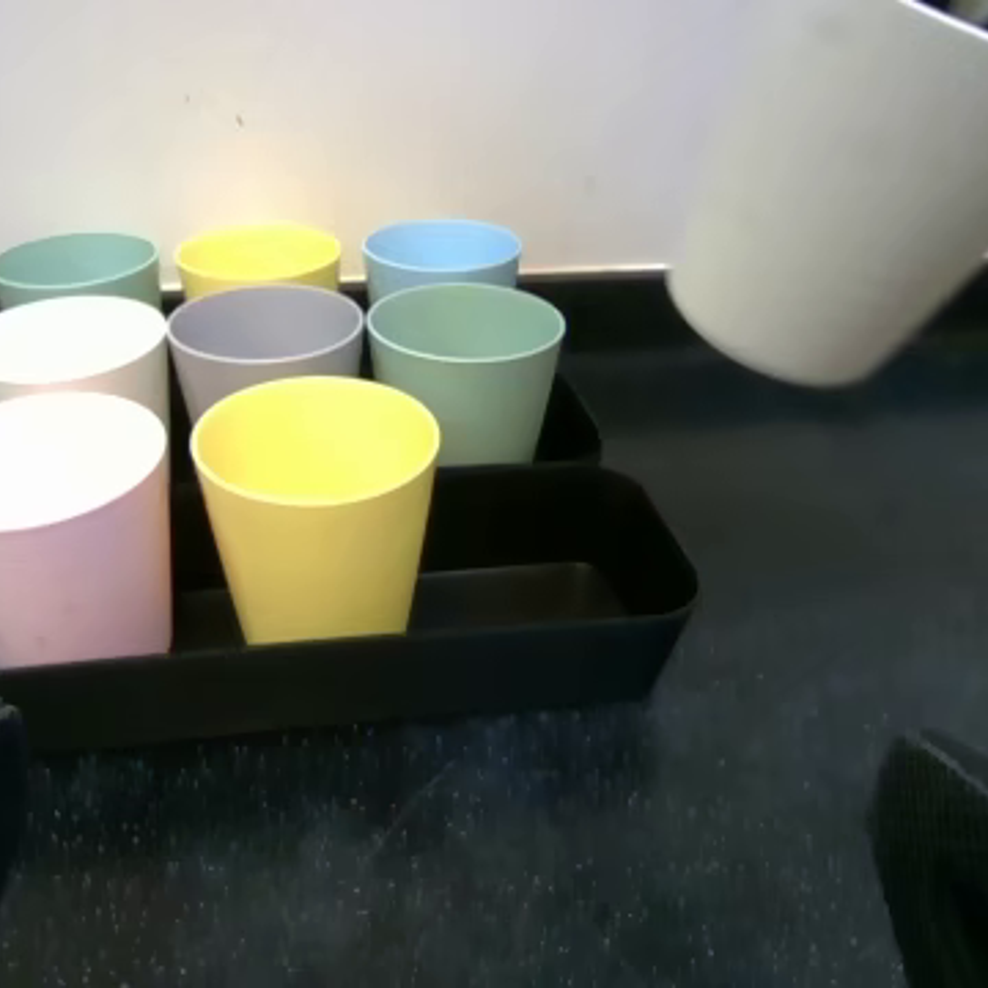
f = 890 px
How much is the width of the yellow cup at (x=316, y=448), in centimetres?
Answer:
6.5 cm
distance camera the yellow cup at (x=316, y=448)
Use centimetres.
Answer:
30.4 cm
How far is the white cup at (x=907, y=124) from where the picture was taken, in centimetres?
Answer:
17.3 cm
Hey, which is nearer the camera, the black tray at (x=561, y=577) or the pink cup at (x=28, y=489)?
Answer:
the pink cup
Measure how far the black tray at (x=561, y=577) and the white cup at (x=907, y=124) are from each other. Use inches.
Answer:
8.1 in
